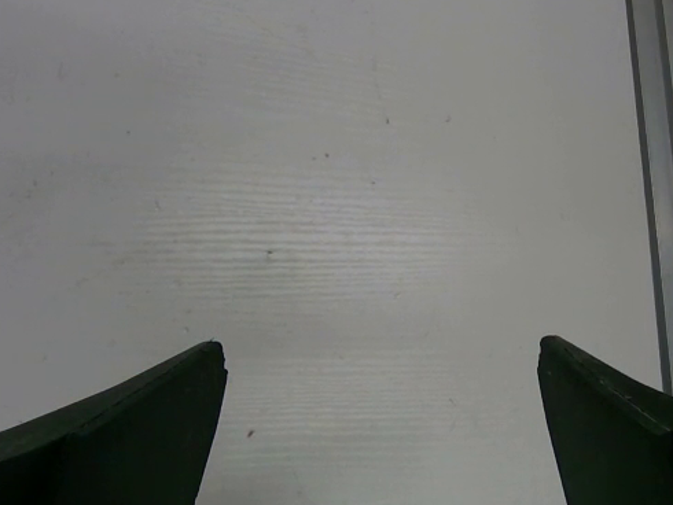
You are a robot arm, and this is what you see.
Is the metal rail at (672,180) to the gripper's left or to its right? I'm going with right.
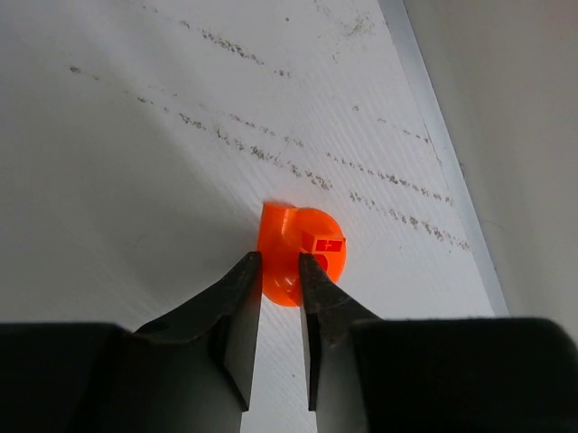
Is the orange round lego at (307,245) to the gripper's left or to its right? I'm going with right.
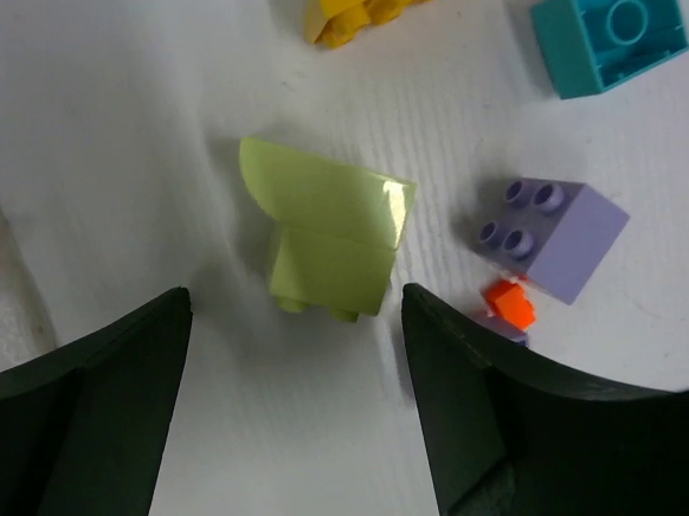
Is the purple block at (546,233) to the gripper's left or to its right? I'm going with right.
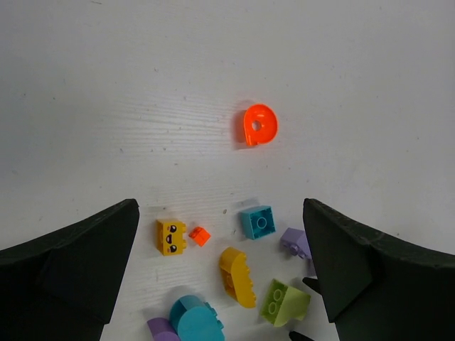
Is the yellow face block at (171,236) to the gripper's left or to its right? I'm going with left.
